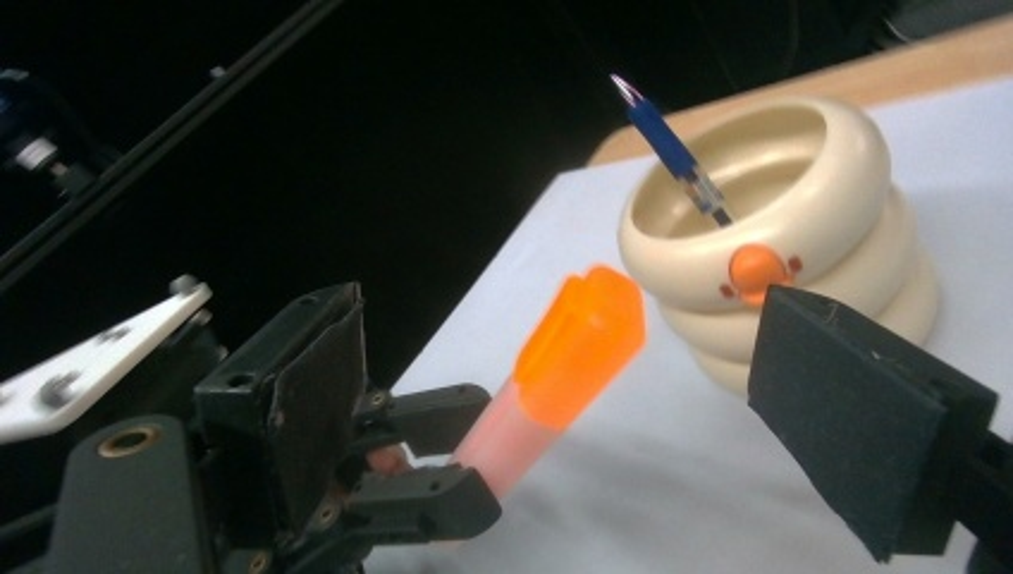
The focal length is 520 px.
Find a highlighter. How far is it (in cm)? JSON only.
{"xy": [586, 340], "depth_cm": 11.5}
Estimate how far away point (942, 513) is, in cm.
6.4
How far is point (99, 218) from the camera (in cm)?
85.5
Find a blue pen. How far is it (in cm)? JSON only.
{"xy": [677, 159], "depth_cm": 22.7}
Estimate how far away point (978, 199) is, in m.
0.235
